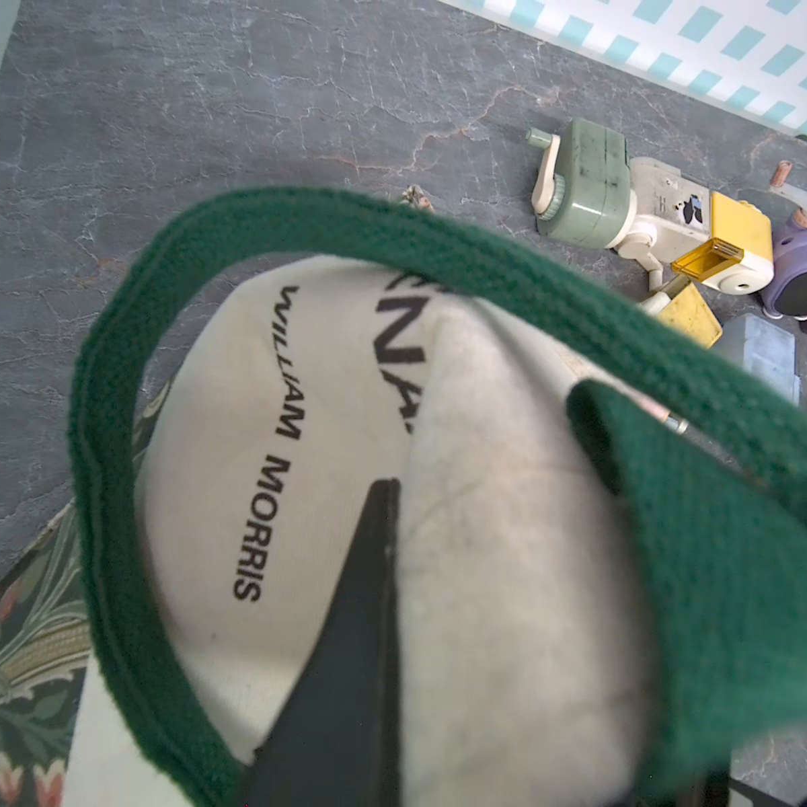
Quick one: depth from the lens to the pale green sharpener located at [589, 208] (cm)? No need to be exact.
37
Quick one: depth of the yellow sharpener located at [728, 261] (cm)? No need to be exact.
42
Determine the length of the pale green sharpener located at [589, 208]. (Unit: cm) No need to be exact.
10
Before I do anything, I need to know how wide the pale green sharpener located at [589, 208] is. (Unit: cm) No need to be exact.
7
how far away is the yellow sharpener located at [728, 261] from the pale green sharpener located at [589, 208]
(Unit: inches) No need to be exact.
7
